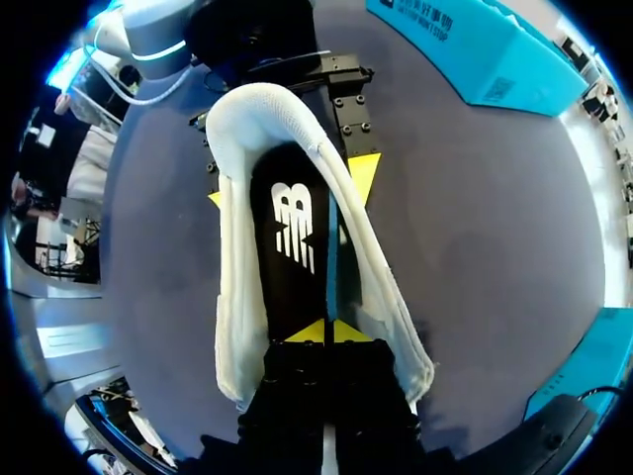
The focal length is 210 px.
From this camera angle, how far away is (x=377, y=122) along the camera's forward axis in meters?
0.180

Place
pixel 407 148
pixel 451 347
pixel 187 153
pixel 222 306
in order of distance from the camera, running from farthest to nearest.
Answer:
pixel 187 153
pixel 407 148
pixel 451 347
pixel 222 306

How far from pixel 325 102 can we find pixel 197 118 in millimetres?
136

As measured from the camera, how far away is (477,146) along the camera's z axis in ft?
0.551

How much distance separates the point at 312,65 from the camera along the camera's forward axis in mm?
92

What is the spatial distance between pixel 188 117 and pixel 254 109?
267mm

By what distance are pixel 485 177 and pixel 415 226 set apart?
10.2cm

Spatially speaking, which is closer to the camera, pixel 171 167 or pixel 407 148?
pixel 407 148

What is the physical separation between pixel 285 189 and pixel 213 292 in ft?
0.434

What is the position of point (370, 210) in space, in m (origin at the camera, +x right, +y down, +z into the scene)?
(0.033, -0.027, 0.170)

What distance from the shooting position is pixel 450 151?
170 millimetres

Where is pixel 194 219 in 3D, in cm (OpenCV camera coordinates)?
(-14.3, -2.5, 18.5)

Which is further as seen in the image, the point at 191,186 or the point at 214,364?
the point at 191,186

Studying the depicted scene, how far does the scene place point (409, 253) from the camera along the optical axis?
0.163 m

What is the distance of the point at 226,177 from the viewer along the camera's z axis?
0.086 m

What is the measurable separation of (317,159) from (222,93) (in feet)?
0.864

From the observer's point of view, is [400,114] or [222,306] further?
[400,114]

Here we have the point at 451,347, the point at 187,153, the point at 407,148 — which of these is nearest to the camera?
the point at 451,347

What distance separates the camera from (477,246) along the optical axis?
0.158 metres

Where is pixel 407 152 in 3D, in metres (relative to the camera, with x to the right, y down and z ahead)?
(0.073, -0.085, 0.173)

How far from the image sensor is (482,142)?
0.168 m

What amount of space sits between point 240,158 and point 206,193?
0.135 meters

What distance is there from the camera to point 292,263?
0.116 metres
